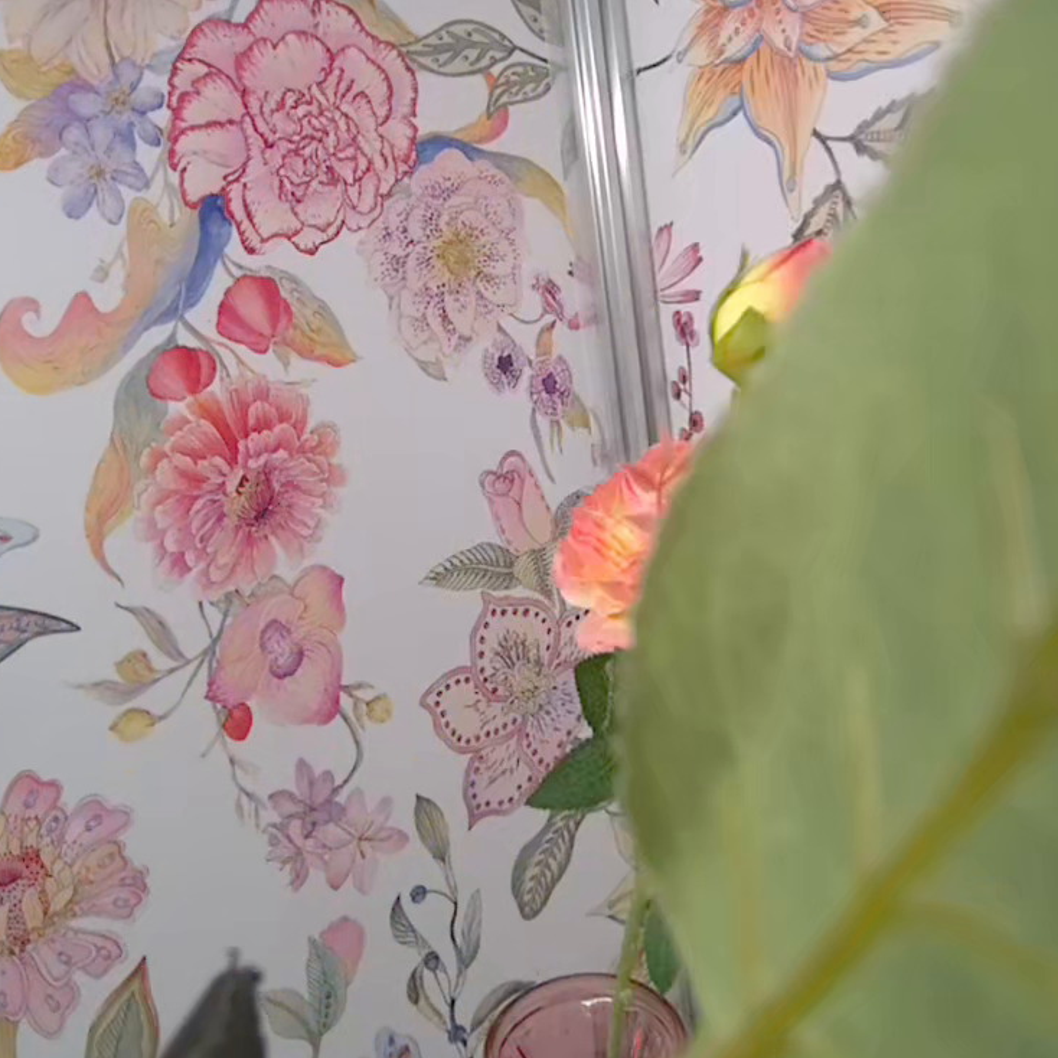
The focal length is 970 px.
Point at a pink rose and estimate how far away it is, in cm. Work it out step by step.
Pixel: (294, 95)
Endpoints: (172, 121), (415, 121)
Span in the image = 415 - 172 = 243 px
Real span ~ 15.0 cm
Depth = focal length * real span / span in the image = 970 * 15.0 / 243 = 59.9 cm
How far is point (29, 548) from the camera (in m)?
0.543
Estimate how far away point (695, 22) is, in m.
0.621
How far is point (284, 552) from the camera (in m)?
0.603
